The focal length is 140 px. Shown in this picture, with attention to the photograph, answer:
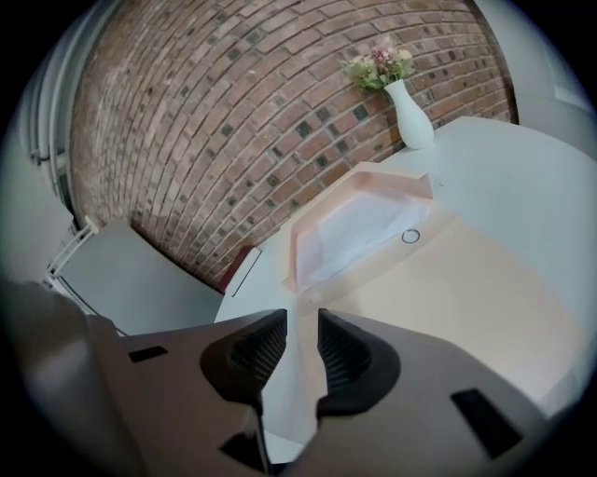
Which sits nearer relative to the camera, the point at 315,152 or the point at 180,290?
the point at 315,152

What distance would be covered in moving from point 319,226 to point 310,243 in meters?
0.06

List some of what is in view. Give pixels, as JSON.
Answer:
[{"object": "small ring-shaped clasp", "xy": [410, 237]}]

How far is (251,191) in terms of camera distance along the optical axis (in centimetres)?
54.4

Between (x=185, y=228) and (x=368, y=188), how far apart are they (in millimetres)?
902

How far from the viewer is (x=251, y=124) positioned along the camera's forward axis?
388 millimetres

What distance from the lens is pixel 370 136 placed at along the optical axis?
40.5 centimetres

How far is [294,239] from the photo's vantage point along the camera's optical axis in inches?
15.79

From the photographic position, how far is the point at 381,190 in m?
0.34

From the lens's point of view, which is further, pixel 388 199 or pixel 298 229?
pixel 298 229

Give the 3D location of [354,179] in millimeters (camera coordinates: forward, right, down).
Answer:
(382, 153, -181)

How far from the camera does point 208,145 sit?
419 mm

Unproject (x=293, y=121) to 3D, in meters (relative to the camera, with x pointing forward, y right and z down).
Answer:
(0.388, -0.029, -0.398)

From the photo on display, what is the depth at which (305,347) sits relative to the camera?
214 mm

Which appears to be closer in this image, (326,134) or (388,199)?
(388,199)

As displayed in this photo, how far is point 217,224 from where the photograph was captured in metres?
0.64

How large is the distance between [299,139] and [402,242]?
1.474 ft

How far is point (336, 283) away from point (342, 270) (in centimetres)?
2.9
